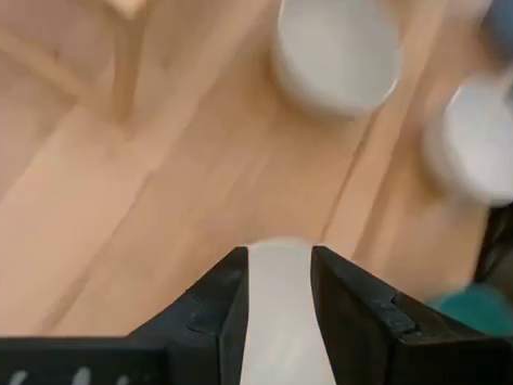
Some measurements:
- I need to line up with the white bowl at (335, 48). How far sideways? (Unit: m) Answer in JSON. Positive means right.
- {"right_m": 0.084}
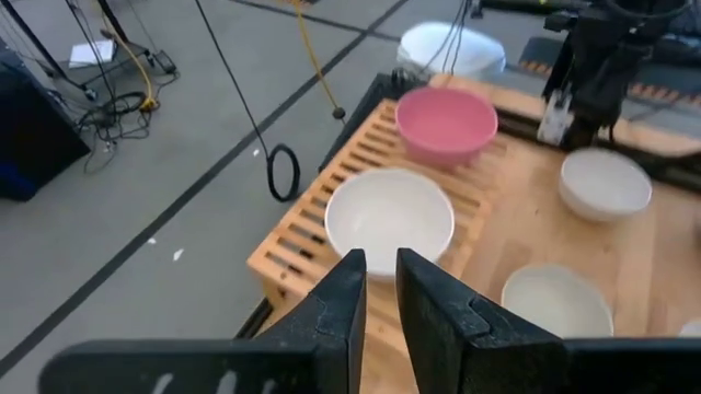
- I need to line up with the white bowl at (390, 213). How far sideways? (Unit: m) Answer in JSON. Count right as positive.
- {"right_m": 0.037}
